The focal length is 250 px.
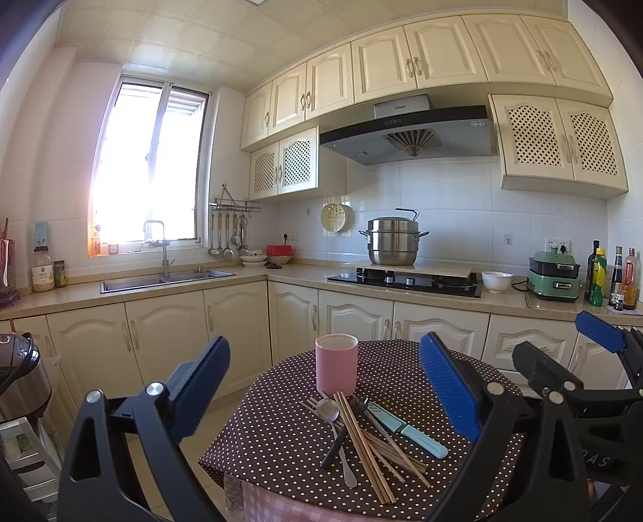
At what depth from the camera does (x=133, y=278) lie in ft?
4.117

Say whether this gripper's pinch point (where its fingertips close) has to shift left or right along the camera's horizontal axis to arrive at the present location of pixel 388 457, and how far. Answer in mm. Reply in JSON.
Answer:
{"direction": "right", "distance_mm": 92}

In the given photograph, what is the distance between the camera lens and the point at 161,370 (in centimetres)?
97.4

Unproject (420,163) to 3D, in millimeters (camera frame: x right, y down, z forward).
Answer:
(630, -685, 1413)

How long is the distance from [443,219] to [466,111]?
0.716 m

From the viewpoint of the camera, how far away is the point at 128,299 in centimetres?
85.4

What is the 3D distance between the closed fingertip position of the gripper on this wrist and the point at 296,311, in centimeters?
128.0

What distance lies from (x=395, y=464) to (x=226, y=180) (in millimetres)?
2067

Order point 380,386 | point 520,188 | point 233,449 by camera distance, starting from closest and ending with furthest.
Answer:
1. point 233,449
2. point 380,386
3. point 520,188

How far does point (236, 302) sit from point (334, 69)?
1.593 m

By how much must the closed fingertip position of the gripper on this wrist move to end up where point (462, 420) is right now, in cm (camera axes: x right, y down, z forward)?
(5.3, 2.3, -6.1)

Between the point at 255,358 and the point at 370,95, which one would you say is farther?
the point at 255,358

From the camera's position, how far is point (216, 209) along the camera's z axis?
179.0 cm

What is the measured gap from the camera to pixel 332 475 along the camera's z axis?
0.804 ft

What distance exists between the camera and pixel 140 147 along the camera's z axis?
1.288m

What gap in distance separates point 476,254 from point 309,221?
132.3 cm

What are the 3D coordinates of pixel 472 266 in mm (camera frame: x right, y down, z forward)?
(884, -12, 1280)

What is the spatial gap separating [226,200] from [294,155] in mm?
665

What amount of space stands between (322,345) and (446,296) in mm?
661

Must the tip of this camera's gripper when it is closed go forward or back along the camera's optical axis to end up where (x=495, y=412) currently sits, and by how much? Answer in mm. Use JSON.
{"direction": "back", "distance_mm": 74}

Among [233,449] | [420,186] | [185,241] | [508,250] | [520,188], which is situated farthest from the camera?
[185,241]

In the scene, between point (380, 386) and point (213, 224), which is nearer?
point (380, 386)

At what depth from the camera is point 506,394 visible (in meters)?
0.063

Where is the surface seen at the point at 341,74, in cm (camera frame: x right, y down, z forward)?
(11.3, -121.3, 119.0)

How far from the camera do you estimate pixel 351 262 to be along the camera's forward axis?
5.978 ft

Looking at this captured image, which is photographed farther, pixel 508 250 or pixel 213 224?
pixel 213 224

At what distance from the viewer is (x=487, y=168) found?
45.12 inches
